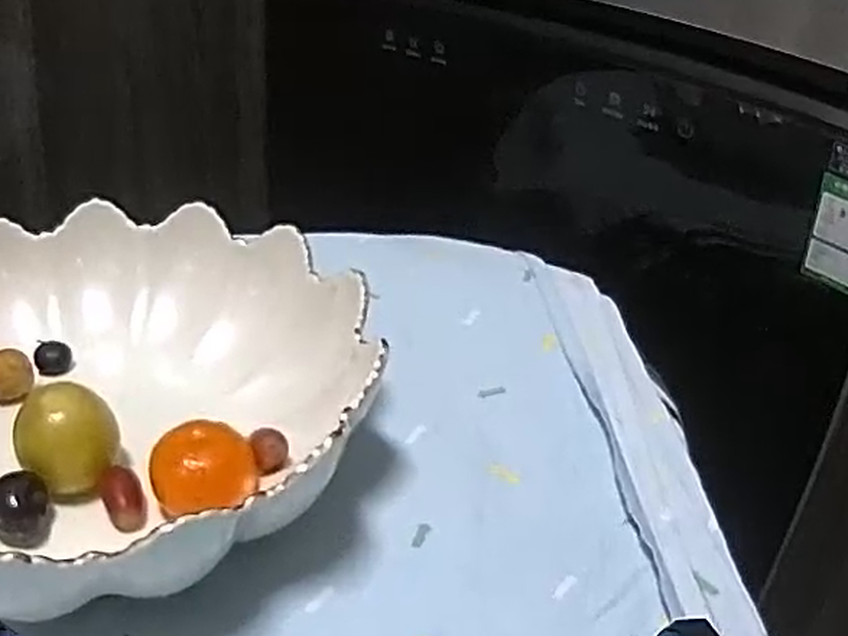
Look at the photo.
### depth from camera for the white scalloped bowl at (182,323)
47 cm.

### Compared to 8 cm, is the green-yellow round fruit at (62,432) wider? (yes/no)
No.

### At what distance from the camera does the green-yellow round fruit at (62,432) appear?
36 cm.

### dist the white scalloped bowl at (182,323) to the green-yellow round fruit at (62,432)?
13 cm.

